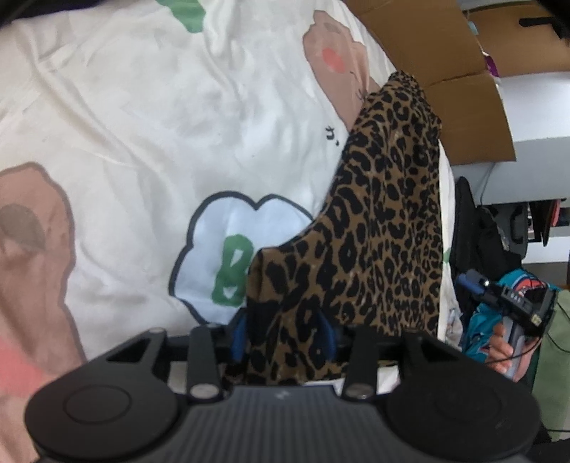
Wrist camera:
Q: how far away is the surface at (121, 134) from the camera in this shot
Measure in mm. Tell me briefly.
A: From where the picture was taken, the surface at (121, 134) is about 111 millimeters away.
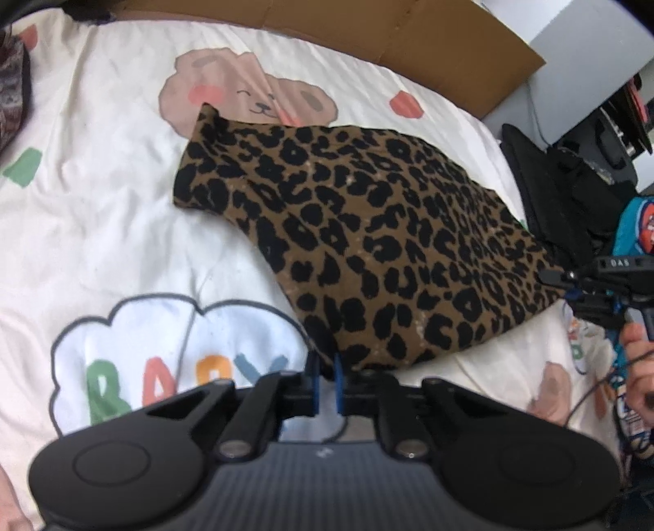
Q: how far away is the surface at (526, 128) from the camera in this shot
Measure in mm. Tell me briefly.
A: From where the picture was taken, the surface at (526, 128) is about 463 millimeters away.
